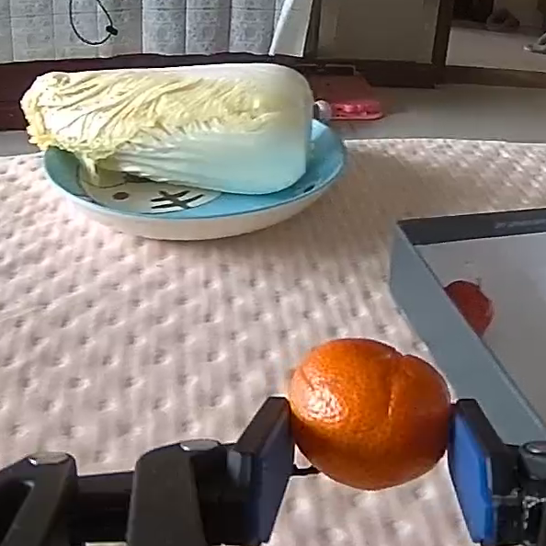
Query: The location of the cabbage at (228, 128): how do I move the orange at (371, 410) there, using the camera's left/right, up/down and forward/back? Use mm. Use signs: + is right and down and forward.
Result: [-88, -109, 271]
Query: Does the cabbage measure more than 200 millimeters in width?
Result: No.
